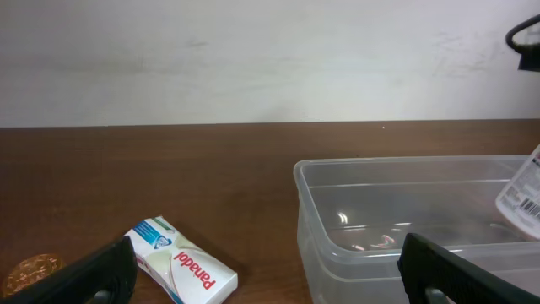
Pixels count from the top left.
**Is it false that the gold-lidded balm jar at <38, 266> sits right of the photo's centre?**
yes

**To approach the gold-lidded balm jar at <38, 266> from its side facing away from the gripper, should you come in from the right or left, in the camera's view?**
left

**Does the container at <374, 198> appear somewhere other than right of the photo's centre?**
no

